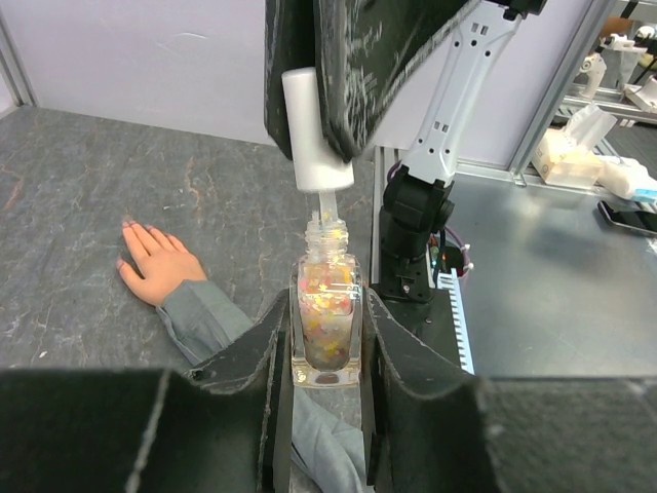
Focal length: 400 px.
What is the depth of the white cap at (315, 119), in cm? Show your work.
Physical size ≈ 3.1 cm
Opposite edges: (308, 68), (326, 191)
Apparent size = √((326 − 308)² + (191 − 68)²) = 124 px
Distance from the camera = focal length × physical size / apparent size = 400 × 3.1 / 124 = 10.0 cm
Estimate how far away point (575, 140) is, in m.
0.814
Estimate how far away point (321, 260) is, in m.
0.116
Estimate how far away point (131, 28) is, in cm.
71.7
